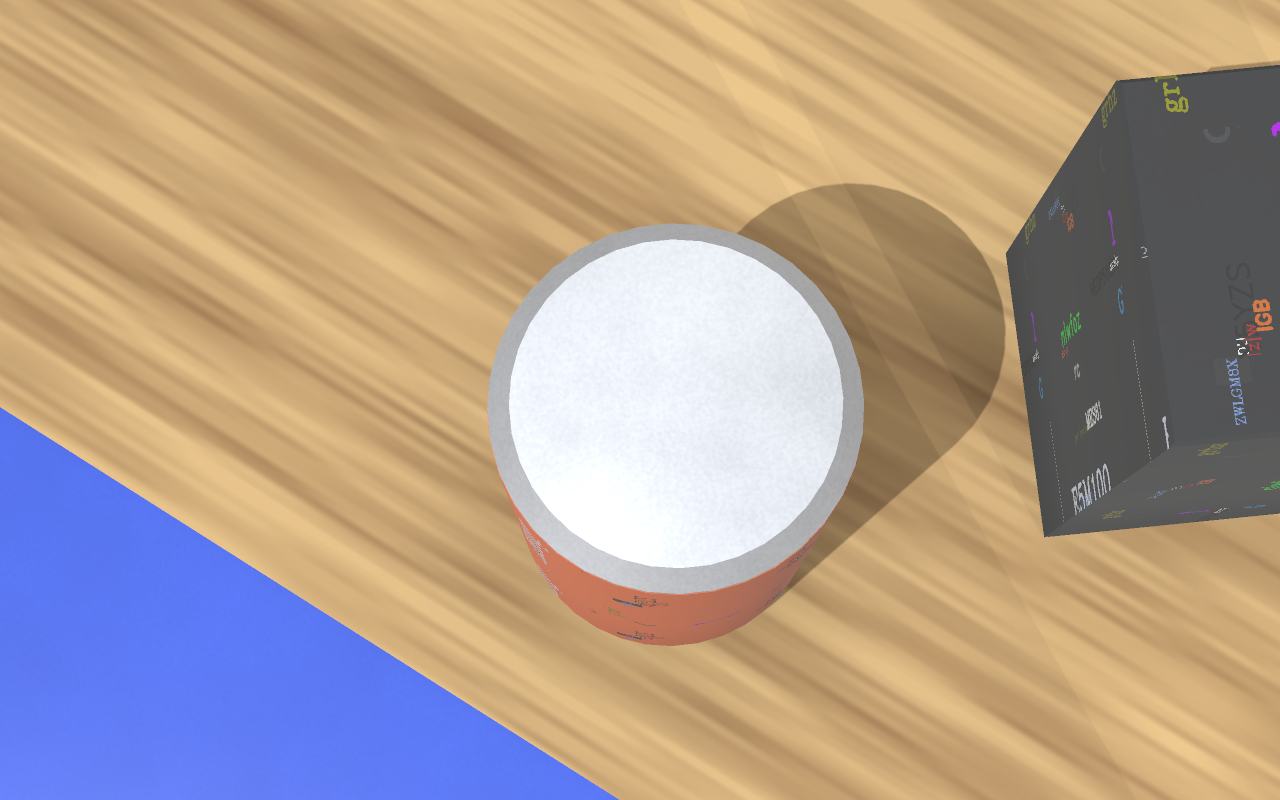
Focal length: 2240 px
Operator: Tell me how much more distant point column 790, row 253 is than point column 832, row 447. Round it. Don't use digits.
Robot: thirteen centimetres
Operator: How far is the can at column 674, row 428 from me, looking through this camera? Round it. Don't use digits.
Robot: thirty-nine centimetres
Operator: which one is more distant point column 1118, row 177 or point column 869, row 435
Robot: point column 869, row 435
